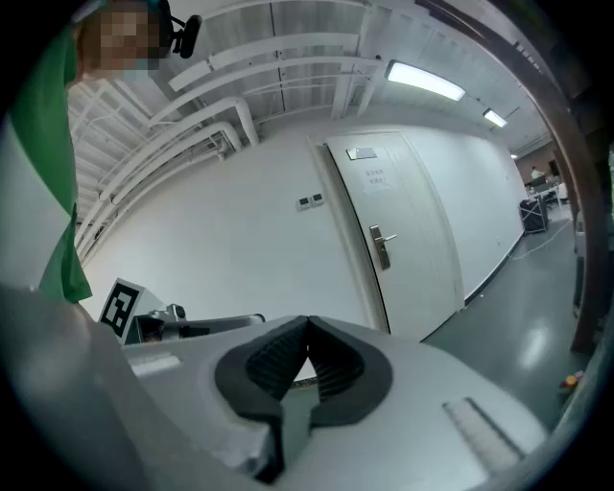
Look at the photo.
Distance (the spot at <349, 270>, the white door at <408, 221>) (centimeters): 63.4
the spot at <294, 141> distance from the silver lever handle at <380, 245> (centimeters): 112.2
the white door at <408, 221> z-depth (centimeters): 102.3
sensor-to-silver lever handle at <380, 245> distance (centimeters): 97.6
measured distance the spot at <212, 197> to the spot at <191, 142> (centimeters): 47.1
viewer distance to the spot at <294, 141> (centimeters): 110.7
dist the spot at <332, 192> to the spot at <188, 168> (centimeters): 138.2
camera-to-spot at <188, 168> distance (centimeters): 105.9
